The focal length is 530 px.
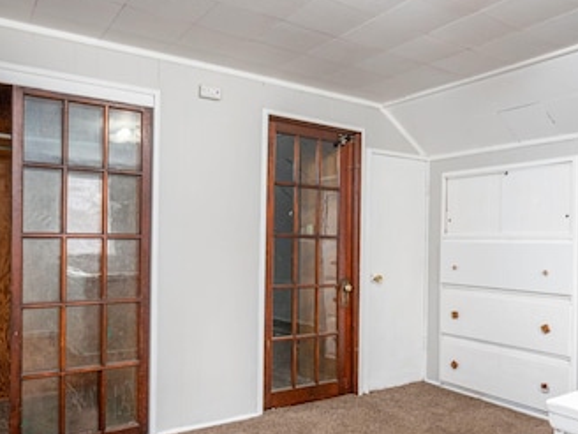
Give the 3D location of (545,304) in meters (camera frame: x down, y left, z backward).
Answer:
(0.59, -1.76, -3.42)

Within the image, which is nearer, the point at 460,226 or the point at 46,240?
the point at 46,240

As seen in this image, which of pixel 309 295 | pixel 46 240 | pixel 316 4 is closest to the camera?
pixel 316 4

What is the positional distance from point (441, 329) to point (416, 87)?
1944 millimetres

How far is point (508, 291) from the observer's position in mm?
3712

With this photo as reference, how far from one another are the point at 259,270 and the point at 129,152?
1.10 metres

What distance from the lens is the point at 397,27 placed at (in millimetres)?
2814

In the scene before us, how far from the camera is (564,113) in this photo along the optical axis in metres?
3.26

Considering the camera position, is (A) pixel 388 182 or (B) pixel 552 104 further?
(A) pixel 388 182

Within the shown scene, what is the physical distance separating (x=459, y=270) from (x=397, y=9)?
7.31ft

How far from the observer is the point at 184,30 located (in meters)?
3.10

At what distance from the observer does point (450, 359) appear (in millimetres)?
4143

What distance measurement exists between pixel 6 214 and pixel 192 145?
1.68 m

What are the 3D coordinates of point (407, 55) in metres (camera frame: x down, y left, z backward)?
(-0.96, -0.73, -3.20)

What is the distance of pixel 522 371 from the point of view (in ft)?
11.6

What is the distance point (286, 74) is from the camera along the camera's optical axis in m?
3.74

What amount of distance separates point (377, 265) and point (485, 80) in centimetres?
160

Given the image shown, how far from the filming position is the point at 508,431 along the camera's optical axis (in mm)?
3144

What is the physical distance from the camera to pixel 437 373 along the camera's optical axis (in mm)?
4257

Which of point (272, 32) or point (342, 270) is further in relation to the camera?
point (342, 270)

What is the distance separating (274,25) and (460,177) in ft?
6.63

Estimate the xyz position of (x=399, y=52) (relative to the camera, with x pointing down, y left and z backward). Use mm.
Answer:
(-966, -662, -3155)

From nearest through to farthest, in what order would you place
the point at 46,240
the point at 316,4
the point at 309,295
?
1. the point at 316,4
2. the point at 46,240
3. the point at 309,295
